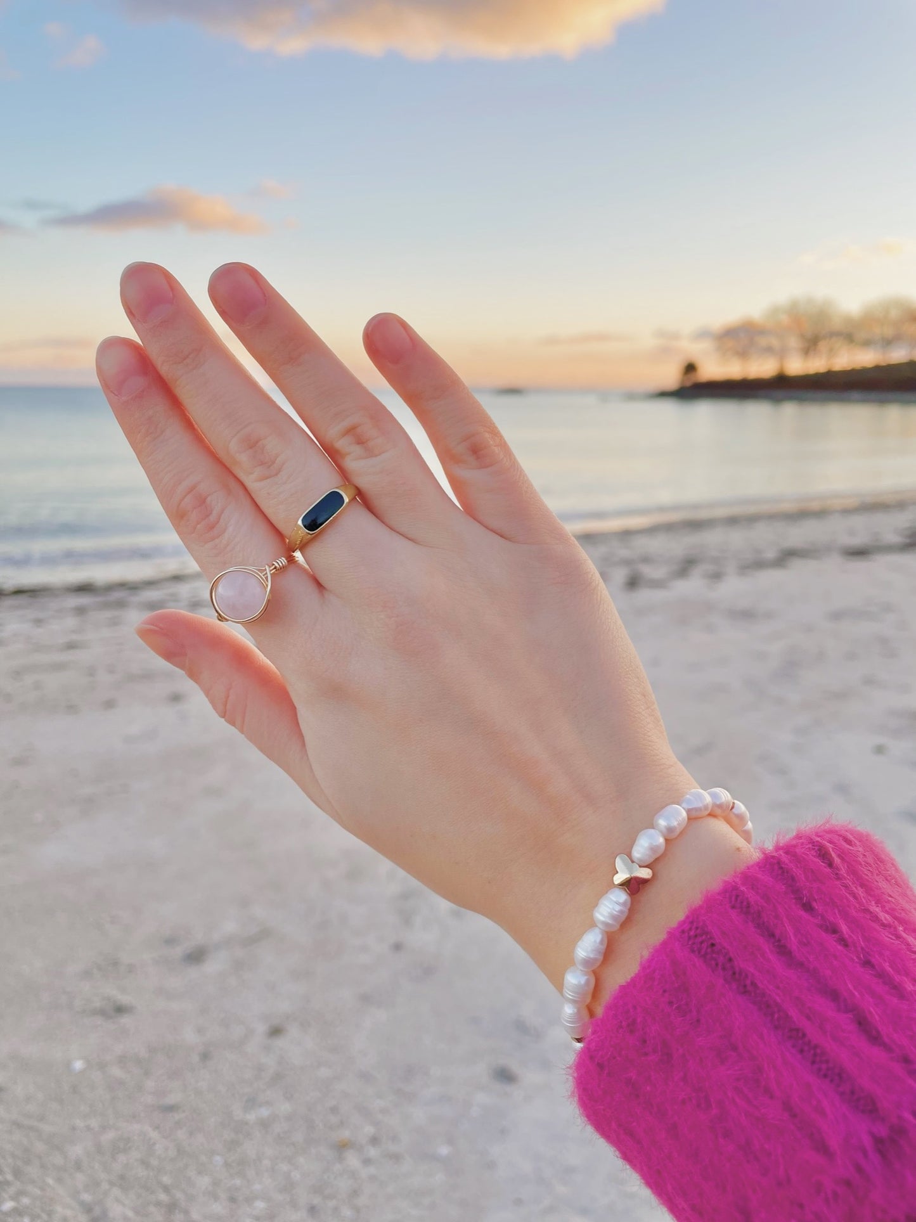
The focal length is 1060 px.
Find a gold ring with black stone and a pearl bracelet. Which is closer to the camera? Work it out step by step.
Gold ring with black stone: at (321, 514), depth ≈ 25.2 cm
Pearl bracelet: at (629, 888), depth ≈ 21.4 cm
Depths: 21.4 < 25.2
Answer: pearl bracelet
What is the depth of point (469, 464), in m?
0.270
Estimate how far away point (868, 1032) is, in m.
0.167
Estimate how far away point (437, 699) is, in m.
0.246
